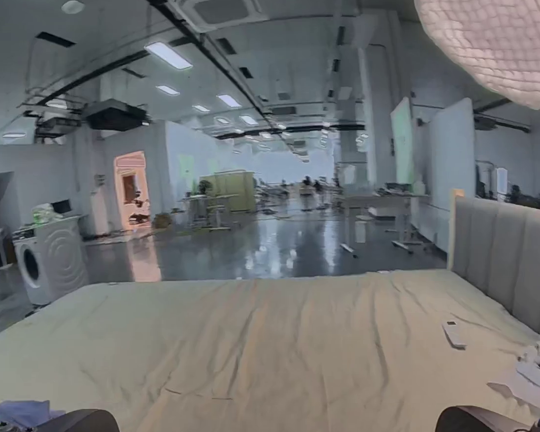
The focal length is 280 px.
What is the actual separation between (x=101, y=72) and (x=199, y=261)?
437.9 cm

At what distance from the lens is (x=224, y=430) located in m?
0.393

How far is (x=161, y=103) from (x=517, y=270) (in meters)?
8.344

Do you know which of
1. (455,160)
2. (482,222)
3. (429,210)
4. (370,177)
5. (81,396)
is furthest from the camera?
(370,177)

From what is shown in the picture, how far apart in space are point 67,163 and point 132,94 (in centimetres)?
257.7

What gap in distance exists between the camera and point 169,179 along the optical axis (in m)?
6.942

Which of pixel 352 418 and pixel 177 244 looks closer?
pixel 352 418

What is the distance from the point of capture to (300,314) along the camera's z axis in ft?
2.797

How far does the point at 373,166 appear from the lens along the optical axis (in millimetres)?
5989

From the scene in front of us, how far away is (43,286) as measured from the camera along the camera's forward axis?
2163mm

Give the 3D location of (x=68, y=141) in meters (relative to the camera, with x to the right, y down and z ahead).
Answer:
(-5.603, -2.388, 6.511)

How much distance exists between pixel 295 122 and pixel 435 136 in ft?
16.771

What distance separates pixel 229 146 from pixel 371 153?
149.56 inches

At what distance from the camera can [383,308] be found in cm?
83.6

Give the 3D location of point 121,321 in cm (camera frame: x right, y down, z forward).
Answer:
(-54.6, 35.8, 87.3)

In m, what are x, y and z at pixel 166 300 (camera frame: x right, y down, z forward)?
(-0.427, 0.331, 1.052)

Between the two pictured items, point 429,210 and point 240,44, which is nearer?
point 429,210

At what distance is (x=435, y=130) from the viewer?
3.202 m

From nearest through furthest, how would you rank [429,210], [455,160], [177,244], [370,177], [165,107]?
[455,160] → [429,210] → [177,244] → [370,177] → [165,107]

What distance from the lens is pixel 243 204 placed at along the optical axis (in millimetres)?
7226

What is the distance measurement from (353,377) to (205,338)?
1.432 feet

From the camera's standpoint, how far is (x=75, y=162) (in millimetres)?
6638

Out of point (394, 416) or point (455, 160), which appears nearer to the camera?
point (394, 416)
